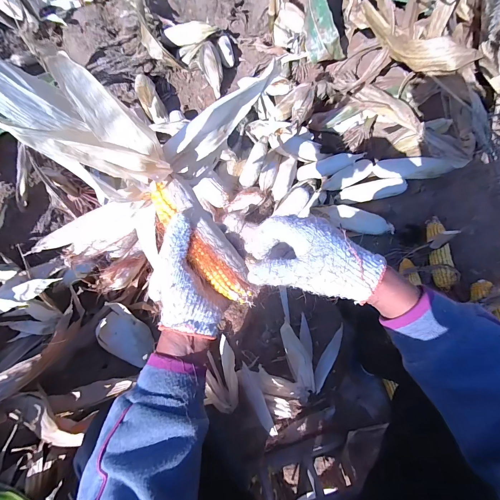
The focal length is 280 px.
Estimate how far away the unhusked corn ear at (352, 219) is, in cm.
79.1
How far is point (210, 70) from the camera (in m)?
0.99
